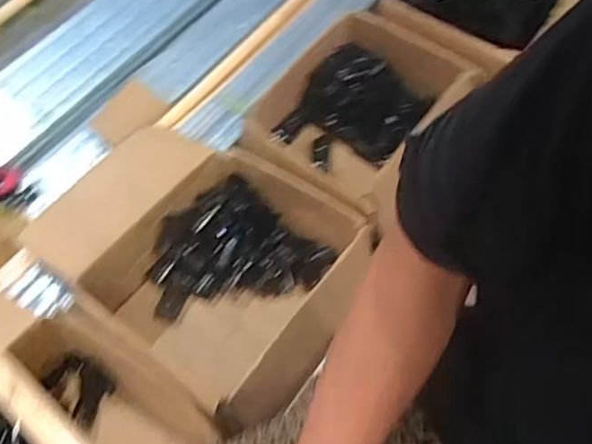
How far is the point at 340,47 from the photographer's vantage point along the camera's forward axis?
1.101m

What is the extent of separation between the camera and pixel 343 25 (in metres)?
1.089

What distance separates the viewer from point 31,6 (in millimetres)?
1332

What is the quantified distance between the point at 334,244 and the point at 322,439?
0.505 m

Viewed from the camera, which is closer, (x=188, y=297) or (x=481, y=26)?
(x=188, y=297)

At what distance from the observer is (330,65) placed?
109.7 centimetres

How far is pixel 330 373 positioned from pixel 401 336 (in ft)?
0.181

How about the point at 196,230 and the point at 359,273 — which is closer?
the point at 359,273

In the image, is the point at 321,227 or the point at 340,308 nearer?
the point at 340,308

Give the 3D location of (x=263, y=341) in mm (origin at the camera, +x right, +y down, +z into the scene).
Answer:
(-46, 169, 823)

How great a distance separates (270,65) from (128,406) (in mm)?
629

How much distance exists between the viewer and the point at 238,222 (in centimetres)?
91.7

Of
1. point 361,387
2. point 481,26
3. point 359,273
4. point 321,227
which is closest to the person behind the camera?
point 361,387

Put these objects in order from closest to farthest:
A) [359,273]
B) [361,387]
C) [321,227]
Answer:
[361,387]
[359,273]
[321,227]

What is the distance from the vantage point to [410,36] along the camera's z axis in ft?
3.507

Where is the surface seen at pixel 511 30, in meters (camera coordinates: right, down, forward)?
(0.383, -0.339, 1.115)

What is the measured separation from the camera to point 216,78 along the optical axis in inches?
43.81

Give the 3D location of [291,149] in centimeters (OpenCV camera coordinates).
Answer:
(-0.9, -11.9, 101.4)

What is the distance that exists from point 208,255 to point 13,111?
2.166 ft

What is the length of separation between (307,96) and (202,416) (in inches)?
24.05

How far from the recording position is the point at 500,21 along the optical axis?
1.092 m

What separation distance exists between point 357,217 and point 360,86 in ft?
1.120

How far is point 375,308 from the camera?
0.401 meters
